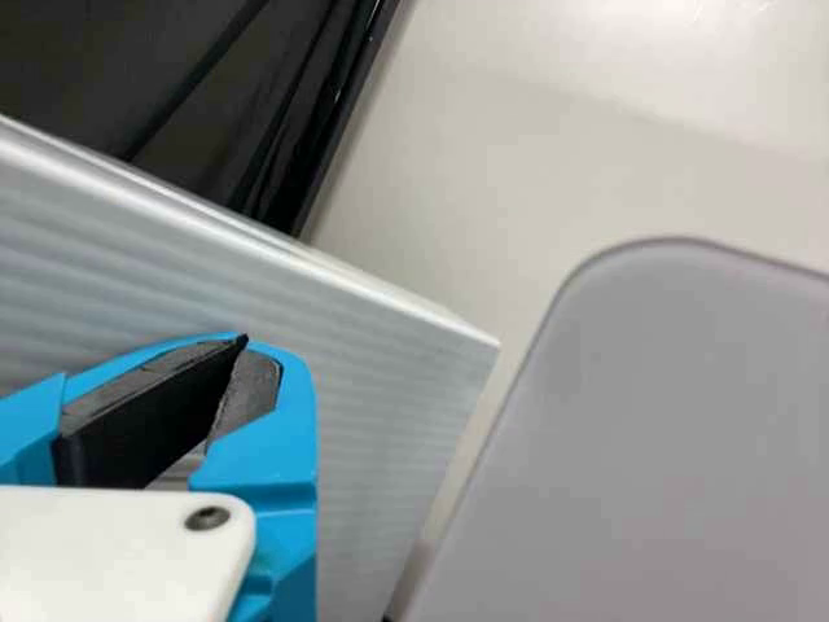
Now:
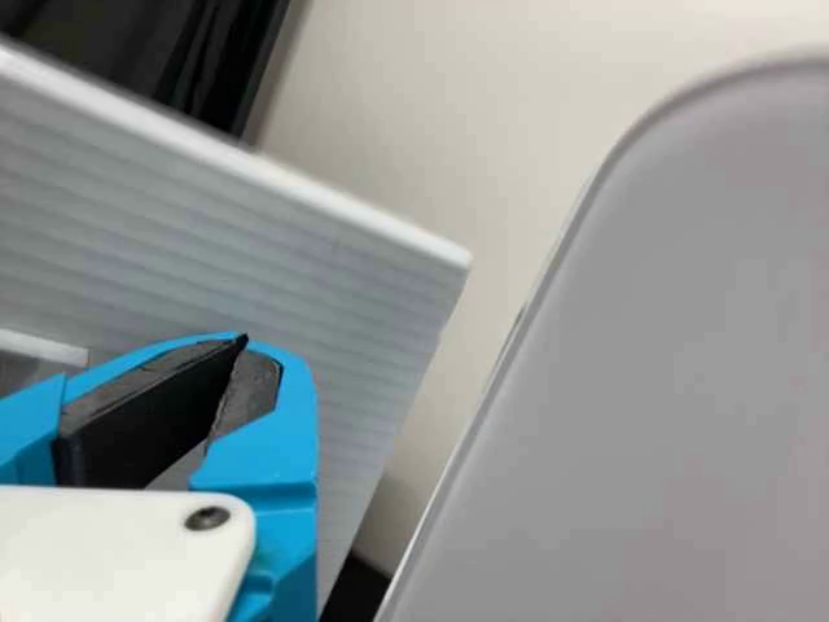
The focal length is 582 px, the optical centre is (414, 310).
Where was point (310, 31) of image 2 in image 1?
[362, 148]
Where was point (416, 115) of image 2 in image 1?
[448, 216]
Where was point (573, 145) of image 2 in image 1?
[580, 242]
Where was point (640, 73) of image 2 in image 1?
[635, 185]
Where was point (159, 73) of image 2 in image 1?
[238, 179]
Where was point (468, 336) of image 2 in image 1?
[492, 403]
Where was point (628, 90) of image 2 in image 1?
[626, 198]
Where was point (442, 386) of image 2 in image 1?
[468, 449]
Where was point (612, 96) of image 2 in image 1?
[612, 203]
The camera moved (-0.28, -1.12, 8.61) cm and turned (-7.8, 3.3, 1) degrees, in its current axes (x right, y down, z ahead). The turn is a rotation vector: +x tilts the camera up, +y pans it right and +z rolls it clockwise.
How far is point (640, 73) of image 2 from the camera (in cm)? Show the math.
Match in image 1: (635, 185)
Lens distortion: small
With the camera's turn undone = (635, 185) rotated by (7.8, -3.3, -1) degrees = (602, 99)
Shift in x = 602 - 640 = -38 px
Pixels from centre = 602 - 414 = 188 px
Depth = (focal length · move right - pixels from centre · move ahead) / shift = (582 · (-0.28) - 188 · 8.61) / (-38) = (-162.96 - 1618.68) / (-38) = -1781.64 / (-38) = 46.9 cm
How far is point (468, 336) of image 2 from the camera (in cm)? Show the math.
Match in image 1: (492, 403)
Lens distortion: small
With the camera's turn undone = (492, 403) rotated by (7.8, -3.3, -1) degrees = (458, 322)
Shift in y = 322 - 336 = -14 px
Pixels from centre = 322 - 310 = 12 px
Depth = (focal length · move down - pixels from centre · move ahead) / shift = (582 · (-1.12) - 12 · 8.61) / (-14) = (-651.84 - 103.32) / (-14) = -755.16 / (-14) = 53.9 cm
